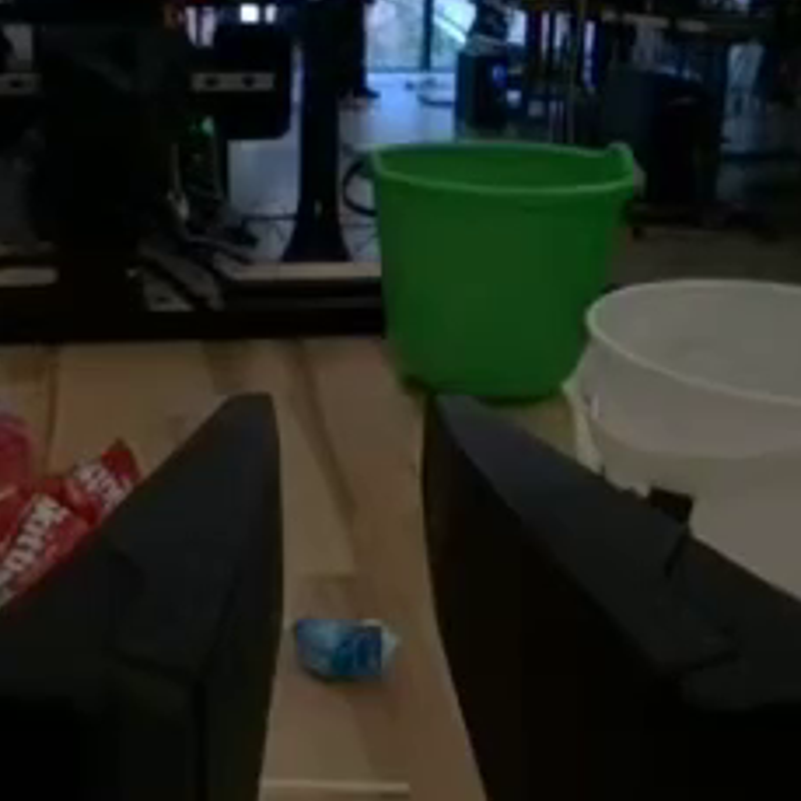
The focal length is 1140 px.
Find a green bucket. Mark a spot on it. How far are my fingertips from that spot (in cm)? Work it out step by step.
Where the fingertips would meet: pixel (361, 443), depth: about 10.9 cm
Green bucket: pixel (501, 211), depth: about 60.5 cm
Ahead = object depth - fingertip depth = 60.5 - 10.9 = 49.6 cm
Right of the fingertips: about 12.3 cm
Down from the fingertips: about -3.9 cm
Distance = sqrt(ahead^2 + right^2 + down^2) = sqrt(49.6^2 + 12.3^2 + (-3.9)^2) = 51.3 cm
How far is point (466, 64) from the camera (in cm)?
492.7
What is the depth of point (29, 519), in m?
0.48
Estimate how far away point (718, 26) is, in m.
4.71
